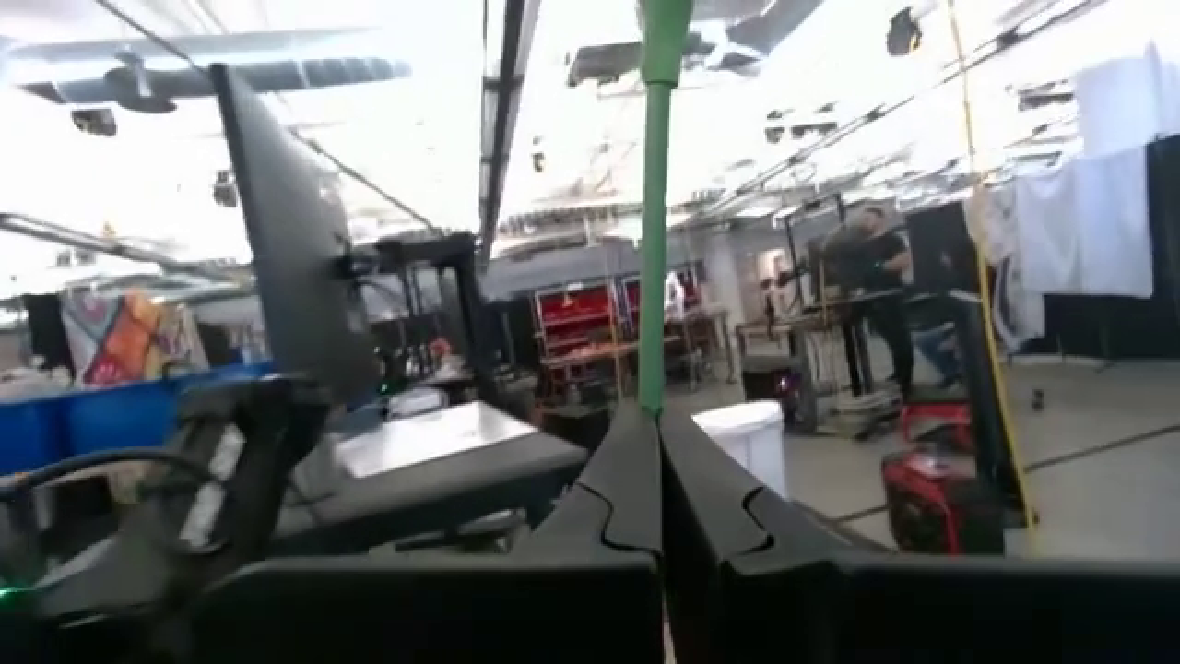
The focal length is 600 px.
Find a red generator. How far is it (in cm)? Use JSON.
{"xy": [941, 489], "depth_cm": 206.2}
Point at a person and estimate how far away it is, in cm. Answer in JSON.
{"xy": [867, 277], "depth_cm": 460.4}
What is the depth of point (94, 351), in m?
2.94
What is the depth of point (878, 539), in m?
2.52
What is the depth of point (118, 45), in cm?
286.9
